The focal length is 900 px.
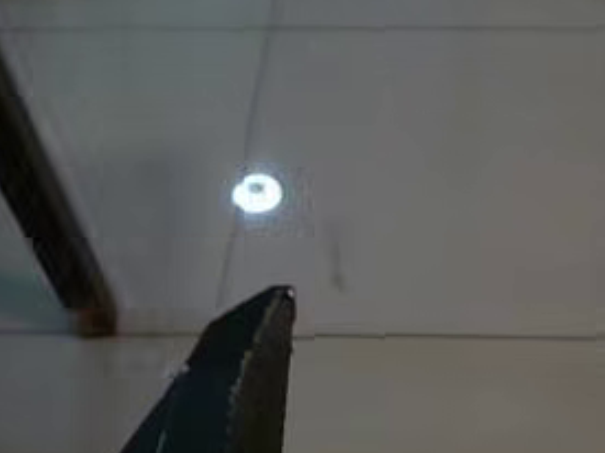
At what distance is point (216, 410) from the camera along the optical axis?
8.5 cm

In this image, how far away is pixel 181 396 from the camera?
0.090 m

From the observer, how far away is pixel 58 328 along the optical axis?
3.434 feet

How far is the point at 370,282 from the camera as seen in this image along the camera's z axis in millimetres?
1051

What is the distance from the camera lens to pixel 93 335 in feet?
3.375

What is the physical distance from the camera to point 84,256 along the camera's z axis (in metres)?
0.943

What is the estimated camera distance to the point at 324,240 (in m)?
1.099

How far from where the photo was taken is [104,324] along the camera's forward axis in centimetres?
101.4

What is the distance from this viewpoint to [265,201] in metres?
1.148
